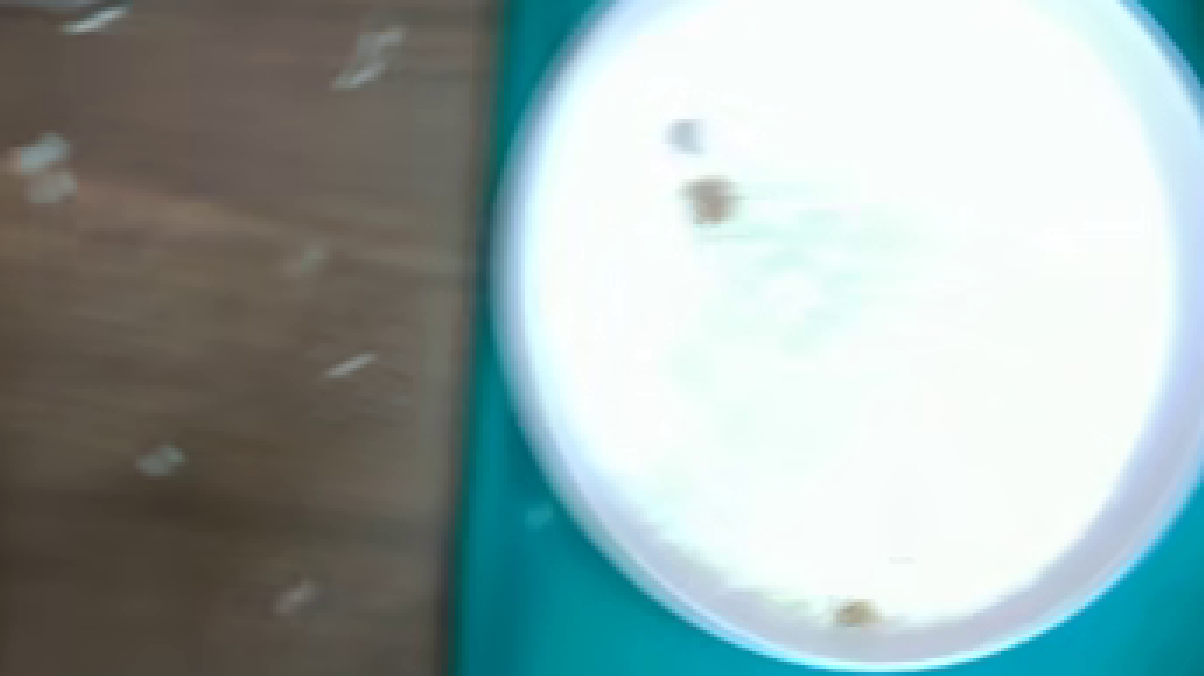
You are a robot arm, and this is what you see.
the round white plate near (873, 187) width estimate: 19.4 centimetres
